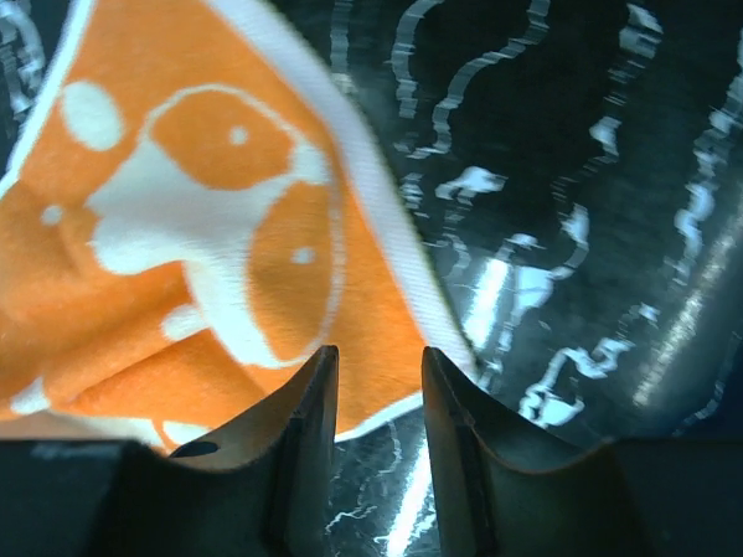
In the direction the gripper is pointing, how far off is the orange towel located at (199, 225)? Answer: 3.0 inches from the fingertips.
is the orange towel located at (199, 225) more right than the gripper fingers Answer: No.
